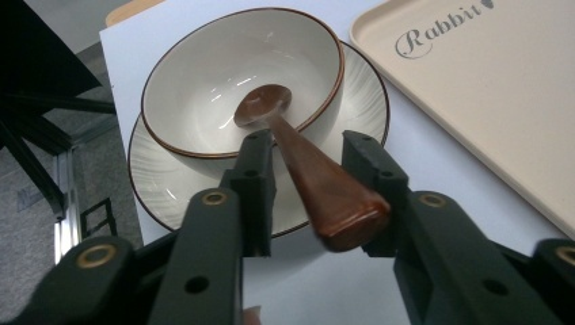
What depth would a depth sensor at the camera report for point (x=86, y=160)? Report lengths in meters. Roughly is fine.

1.22 m

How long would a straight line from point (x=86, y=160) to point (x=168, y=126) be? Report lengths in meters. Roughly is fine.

1.29 m

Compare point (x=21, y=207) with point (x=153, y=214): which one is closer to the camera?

Point (x=153, y=214)

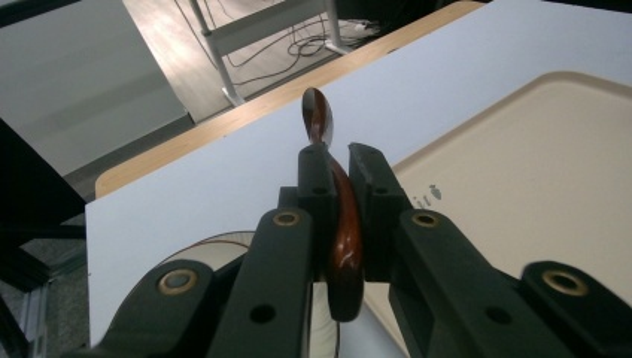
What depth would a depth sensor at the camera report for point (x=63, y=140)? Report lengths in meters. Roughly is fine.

1.53 m

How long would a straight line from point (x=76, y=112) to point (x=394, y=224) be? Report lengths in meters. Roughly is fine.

1.84 m

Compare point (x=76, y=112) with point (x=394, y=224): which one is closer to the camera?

Point (x=394, y=224)

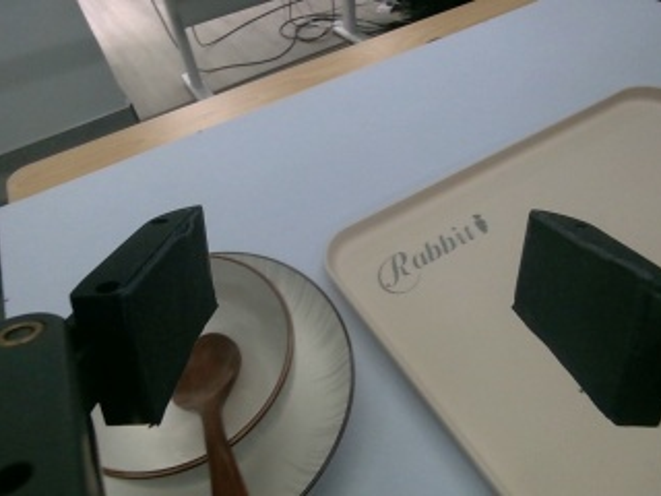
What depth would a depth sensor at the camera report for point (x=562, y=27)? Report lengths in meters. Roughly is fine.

0.55 m

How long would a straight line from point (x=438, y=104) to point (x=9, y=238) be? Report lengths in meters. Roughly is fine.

0.42 m

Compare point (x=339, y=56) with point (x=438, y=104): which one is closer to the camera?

Point (x=438, y=104)

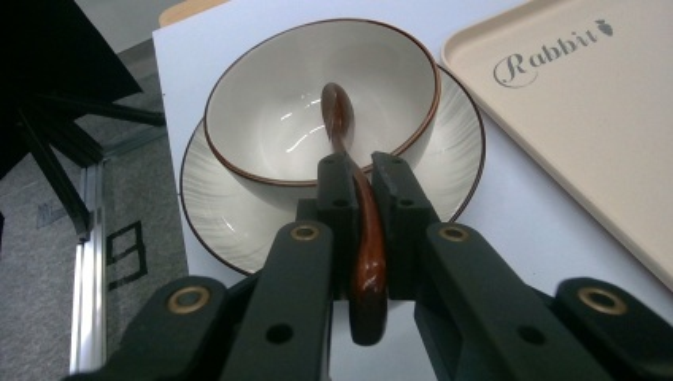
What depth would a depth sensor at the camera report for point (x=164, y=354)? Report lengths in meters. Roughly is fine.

0.05 m

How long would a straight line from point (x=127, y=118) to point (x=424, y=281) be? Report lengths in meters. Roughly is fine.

1.44 m

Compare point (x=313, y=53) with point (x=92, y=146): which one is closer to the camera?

Point (x=313, y=53)

